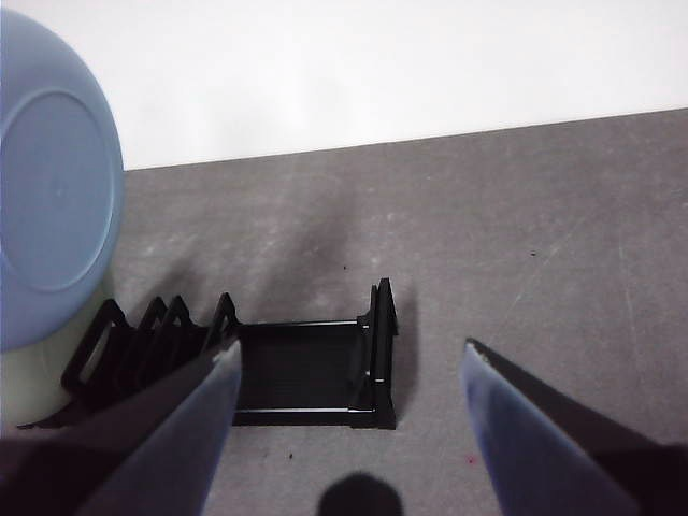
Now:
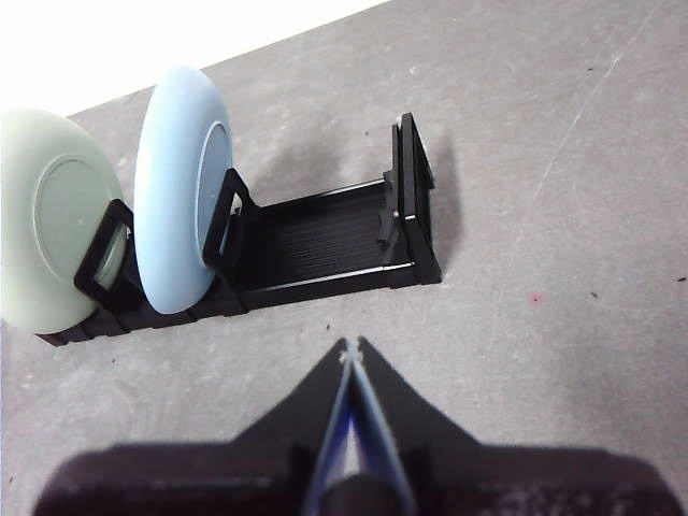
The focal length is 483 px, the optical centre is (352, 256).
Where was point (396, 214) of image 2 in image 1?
[367, 373]
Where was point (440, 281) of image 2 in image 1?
[394, 428]
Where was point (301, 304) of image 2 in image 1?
[269, 428]
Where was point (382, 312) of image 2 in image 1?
[341, 449]
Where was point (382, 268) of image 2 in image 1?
[347, 409]
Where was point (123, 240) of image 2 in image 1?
[107, 334]
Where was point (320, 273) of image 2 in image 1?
[291, 403]
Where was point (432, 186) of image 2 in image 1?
[396, 333]
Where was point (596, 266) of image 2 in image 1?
hidden
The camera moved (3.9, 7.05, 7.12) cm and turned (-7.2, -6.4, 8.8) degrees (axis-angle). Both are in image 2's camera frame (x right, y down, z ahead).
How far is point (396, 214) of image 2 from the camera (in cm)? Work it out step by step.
Same point in image 1: (367, 373)
Lens distortion: small
With the camera's turn undone = (367, 373) rotated by (7.2, 6.4, -8.8) degrees = (433, 304)
Disparity in y = 304 − 214 = 90 px
Pixels from centre = 304 − 256 = 48 px
Depth = (focal length × move down − pixels from centre × move ahead) / disparity = (483 × 7.05 − 48 × 7.12) / 90 = (3405.15 − 341.76) / 90 = 3063.39 / 90 = 34.0 cm
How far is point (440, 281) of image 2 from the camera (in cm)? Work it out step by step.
Same point in image 1: (394, 428)
Lens distortion: small
With the camera's turn undone = (394, 428) rotated by (7.2, 6.4, -8.8) degrees = (468, 353)
Disparity in y = 353 − 281 = 72 px
Pixels from centre = 353 − 256 = 97 px
Depth = (focal length × move down − pixels from centre × move ahead) / disparity = (483 × 7.05 − 97 × 7.12) / 72 = (3405.15 − 690.64) / 72 = 2714.51 / 72 = 37.7 cm
